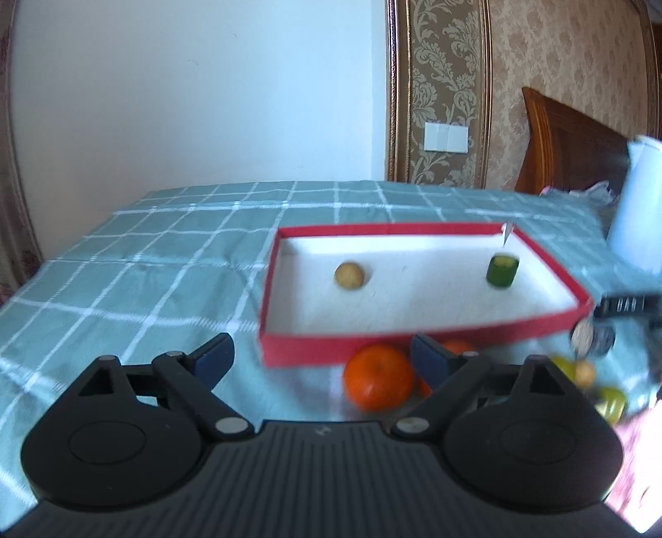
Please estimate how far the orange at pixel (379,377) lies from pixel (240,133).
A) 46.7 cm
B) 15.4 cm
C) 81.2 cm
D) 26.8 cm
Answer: C
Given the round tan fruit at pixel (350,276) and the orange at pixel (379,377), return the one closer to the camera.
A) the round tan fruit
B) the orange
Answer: B
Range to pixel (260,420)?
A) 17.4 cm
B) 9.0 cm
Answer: A
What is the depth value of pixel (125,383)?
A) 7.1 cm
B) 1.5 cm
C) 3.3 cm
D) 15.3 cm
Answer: A
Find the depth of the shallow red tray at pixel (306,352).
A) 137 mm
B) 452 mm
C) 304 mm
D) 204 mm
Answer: D
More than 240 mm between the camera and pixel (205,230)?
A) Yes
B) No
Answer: A
